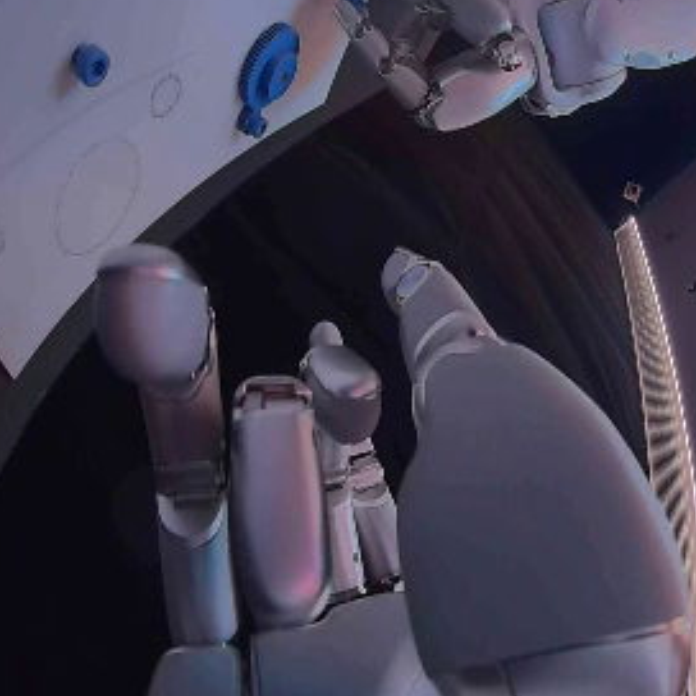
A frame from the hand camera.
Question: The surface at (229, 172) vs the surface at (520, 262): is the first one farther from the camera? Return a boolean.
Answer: false

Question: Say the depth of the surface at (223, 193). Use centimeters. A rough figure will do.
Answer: 37

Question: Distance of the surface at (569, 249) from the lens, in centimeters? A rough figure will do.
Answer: 153

